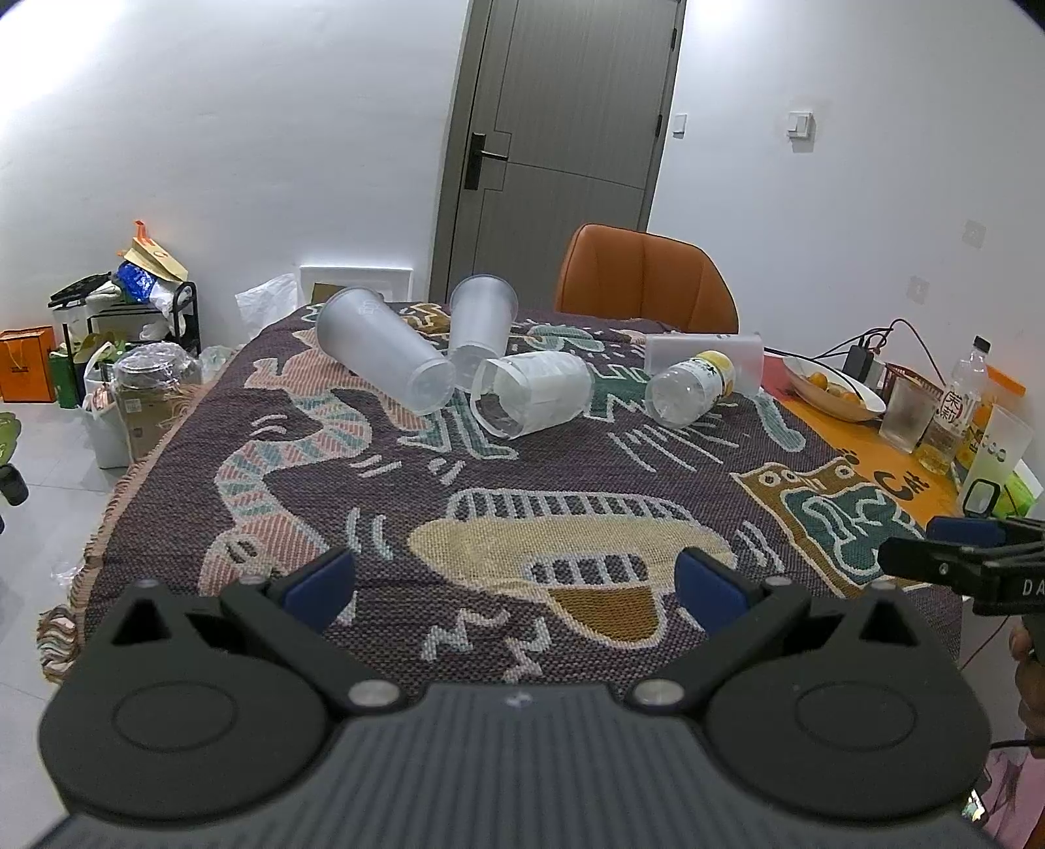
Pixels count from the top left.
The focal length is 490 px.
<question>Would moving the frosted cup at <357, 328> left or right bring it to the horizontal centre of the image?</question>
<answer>right</answer>
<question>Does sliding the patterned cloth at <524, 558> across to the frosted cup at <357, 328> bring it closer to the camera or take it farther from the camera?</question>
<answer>farther</answer>
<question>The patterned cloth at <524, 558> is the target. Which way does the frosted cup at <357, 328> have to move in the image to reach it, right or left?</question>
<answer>right</answer>
